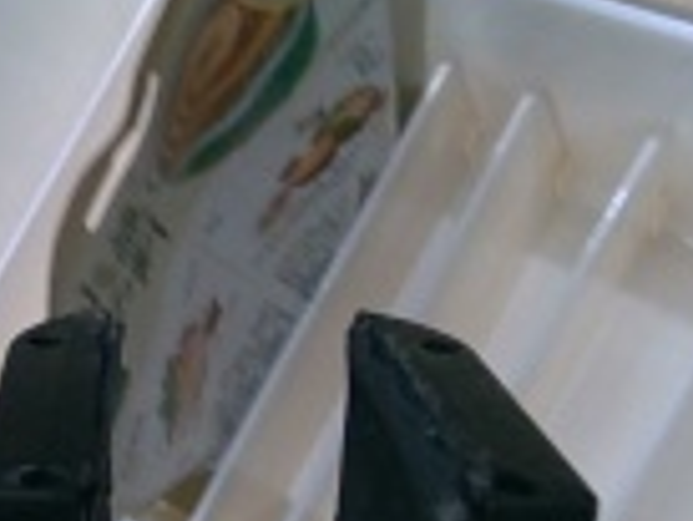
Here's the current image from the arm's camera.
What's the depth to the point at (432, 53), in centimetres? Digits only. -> 26.9
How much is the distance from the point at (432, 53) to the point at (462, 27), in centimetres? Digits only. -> 1.6
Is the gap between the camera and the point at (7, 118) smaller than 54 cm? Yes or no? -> Yes
